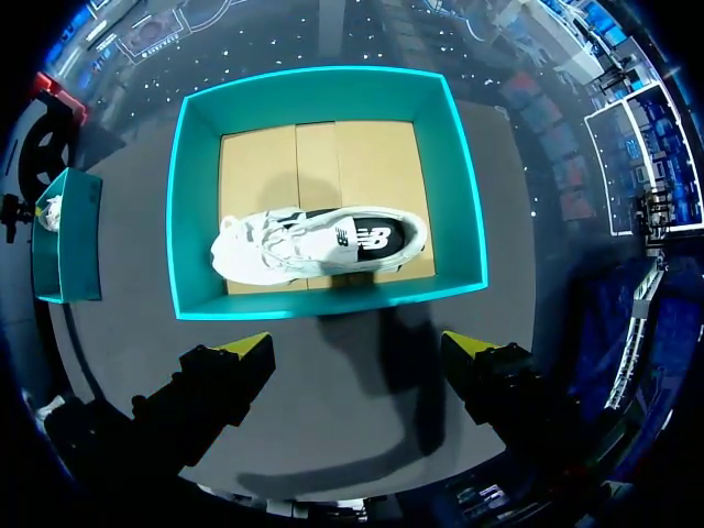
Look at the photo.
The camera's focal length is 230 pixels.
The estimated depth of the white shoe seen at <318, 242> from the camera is 26.7 centimeters.
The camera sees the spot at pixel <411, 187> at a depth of 37.7 centimeters.
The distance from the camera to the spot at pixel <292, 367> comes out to 35.3 centimeters.
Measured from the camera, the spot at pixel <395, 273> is 37.1 centimeters away.
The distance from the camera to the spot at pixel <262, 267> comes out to 27.0 centimeters.
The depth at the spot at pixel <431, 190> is 35.8 centimeters.
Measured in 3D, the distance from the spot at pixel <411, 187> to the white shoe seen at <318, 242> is 20.2 centimeters.
